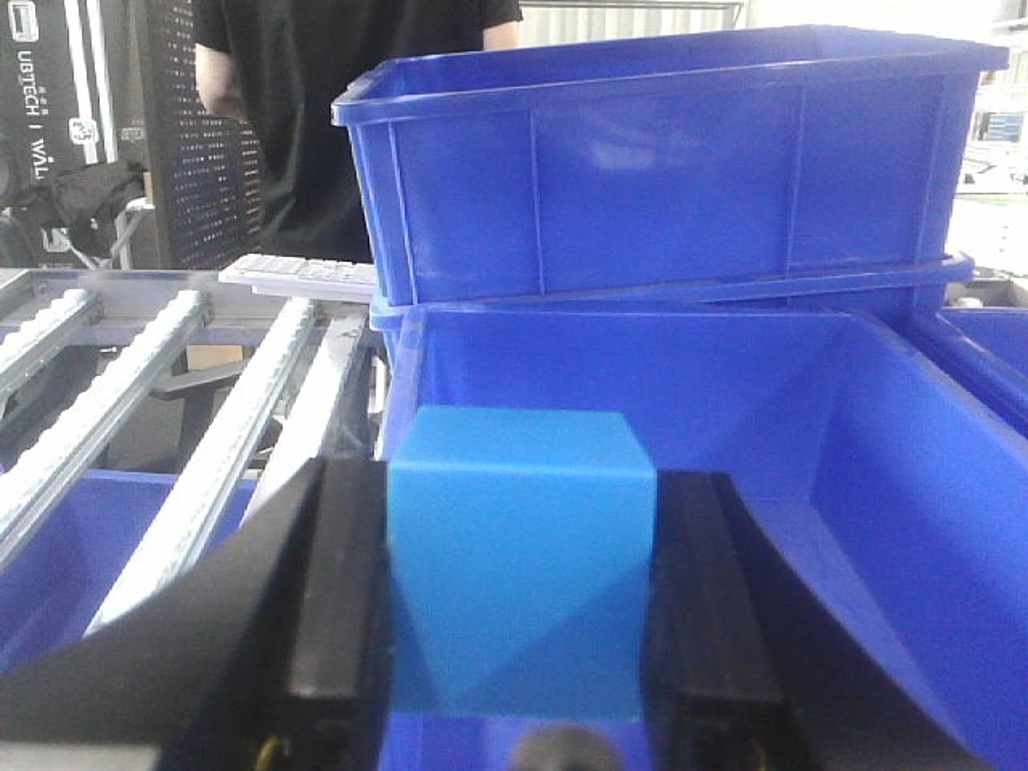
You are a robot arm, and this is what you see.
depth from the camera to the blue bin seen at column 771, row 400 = 62.2 centimeters
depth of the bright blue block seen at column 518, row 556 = 10.4 centimeters
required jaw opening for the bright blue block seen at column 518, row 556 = 3.4 centimeters
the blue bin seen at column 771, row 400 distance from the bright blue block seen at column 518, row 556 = 56.2 centimeters
